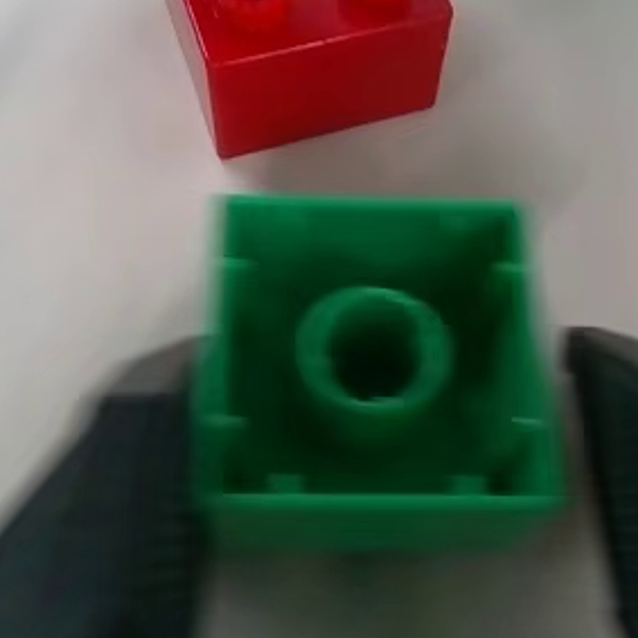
How wide is the green block at (375,411), for grasping purposes? Use a full sentence.
The true width of the green block at (375,411) is 0.034 m.

